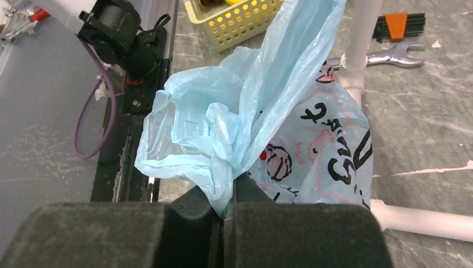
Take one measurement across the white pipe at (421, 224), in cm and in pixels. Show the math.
Real size ≈ 2.5 cm
Opposite edges: (420, 233), (423, 210)
Size in pixels = √((423 - 420)² + (233 - 210)²) = 23 px
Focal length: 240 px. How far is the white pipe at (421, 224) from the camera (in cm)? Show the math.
Distance from the camera = focal length × real size / size in pixels = 240 × 2.5 / 23 = 26.1 cm
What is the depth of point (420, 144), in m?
0.304
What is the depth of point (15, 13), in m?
0.717
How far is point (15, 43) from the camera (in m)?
0.668
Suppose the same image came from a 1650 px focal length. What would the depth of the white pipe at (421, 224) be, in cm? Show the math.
Distance from the camera = focal length × real size / size in pixels = 1650 × 2.5 / 23 = 179.3 cm
